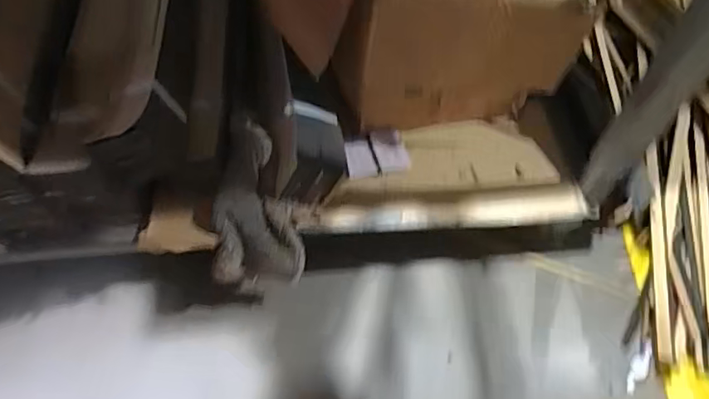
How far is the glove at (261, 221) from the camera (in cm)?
75.9
